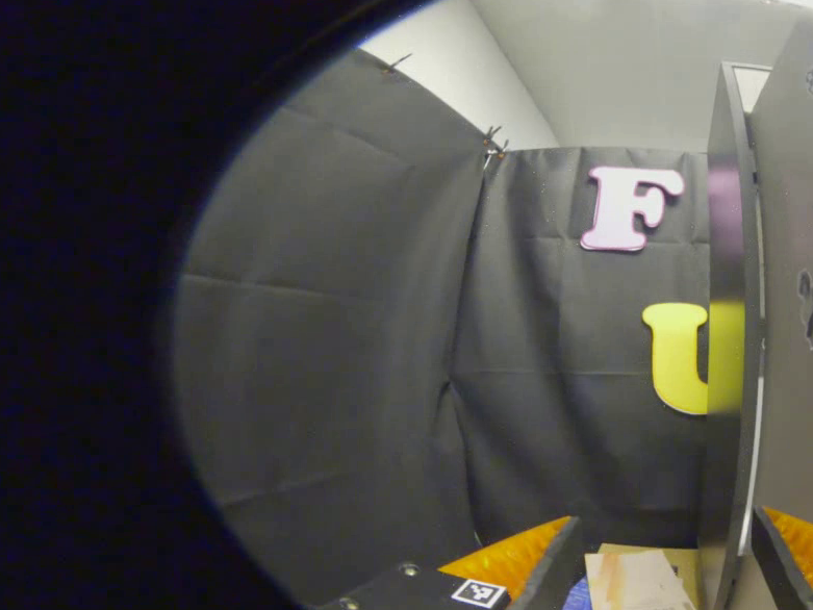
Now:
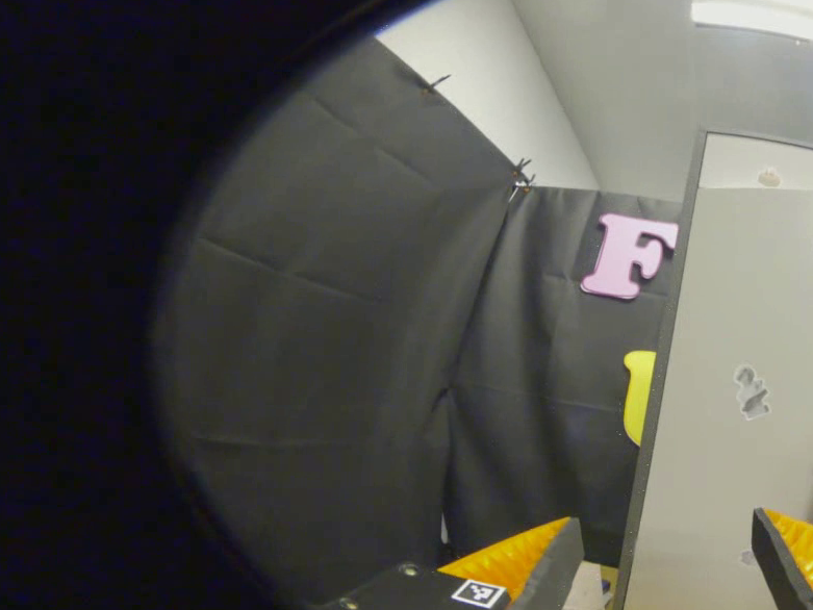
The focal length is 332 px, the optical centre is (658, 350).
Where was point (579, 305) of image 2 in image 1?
[582, 264]
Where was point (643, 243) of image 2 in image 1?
[642, 191]
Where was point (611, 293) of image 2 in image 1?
[616, 246]
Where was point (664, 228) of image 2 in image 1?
[662, 175]
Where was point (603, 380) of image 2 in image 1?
[623, 342]
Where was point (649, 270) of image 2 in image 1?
[652, 218]
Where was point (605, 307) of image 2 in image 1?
[612, 262]
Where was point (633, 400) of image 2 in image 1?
[661, 358]
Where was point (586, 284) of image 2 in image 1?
[586, 241]
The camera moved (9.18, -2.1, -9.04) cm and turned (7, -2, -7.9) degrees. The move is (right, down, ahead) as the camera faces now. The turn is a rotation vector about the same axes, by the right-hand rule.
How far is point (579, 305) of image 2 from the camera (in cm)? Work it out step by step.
In image 1: (582, 264)
Lens distortion: too large to triangulate
Estimated depth ≈ 94.0 cm
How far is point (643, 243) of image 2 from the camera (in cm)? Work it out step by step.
In image 1: (642, 191)
Lens distortion: too large to triangulate
Estimated depth ≈ 100.2 cm
